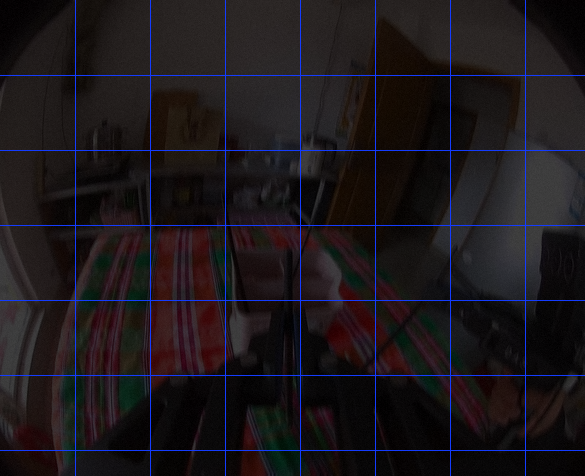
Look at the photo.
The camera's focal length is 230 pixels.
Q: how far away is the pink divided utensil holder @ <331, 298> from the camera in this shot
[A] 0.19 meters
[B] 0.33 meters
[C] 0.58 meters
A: [B]
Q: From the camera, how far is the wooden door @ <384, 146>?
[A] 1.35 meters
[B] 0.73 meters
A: [A]
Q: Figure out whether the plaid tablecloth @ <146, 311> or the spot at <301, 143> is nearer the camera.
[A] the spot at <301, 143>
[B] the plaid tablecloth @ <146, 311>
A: [B]
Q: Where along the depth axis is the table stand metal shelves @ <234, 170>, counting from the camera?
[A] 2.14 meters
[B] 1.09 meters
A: [B]
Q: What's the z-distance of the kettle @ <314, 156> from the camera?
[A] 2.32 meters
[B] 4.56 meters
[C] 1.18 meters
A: [C]
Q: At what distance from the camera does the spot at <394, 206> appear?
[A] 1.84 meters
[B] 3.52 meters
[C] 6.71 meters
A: [A]
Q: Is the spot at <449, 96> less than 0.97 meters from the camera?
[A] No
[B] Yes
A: [A]
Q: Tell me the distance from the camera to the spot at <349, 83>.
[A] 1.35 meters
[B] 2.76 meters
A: [A]
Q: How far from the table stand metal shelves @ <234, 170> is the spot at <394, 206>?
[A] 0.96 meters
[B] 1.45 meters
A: [B]
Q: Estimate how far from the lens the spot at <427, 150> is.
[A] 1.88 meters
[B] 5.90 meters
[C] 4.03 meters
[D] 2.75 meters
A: [D]
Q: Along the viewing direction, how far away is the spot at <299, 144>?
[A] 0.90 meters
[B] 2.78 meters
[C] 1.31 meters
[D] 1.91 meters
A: [C]
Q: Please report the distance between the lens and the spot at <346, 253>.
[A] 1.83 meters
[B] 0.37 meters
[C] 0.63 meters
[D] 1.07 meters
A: [C]
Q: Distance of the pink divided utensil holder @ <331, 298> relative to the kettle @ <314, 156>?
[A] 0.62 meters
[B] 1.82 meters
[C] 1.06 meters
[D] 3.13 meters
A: [C]
